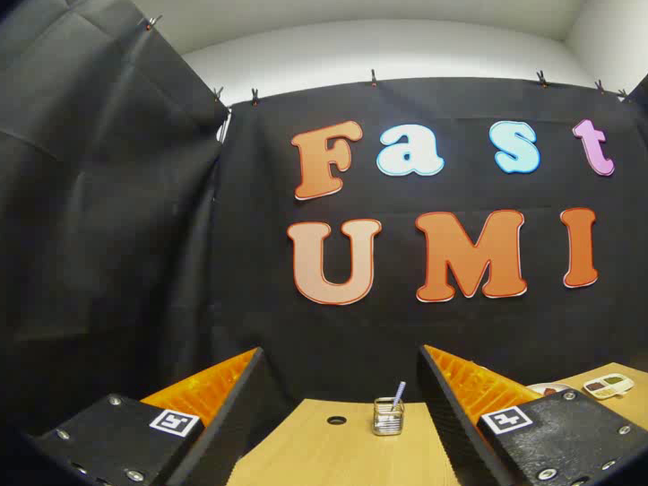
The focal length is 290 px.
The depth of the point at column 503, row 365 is 72.5 cm.
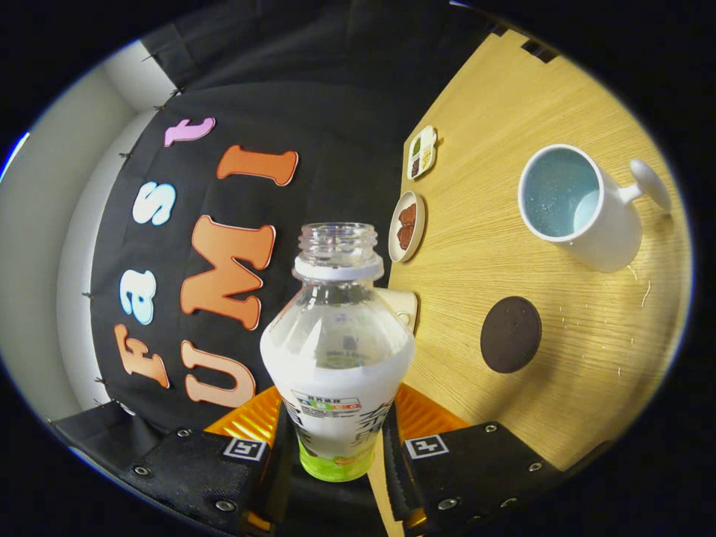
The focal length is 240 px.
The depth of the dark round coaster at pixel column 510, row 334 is 24.8 cm.
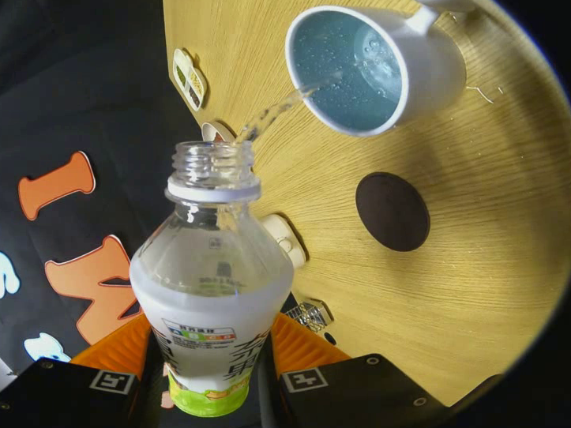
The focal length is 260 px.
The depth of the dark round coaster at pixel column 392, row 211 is 28.7 cm.
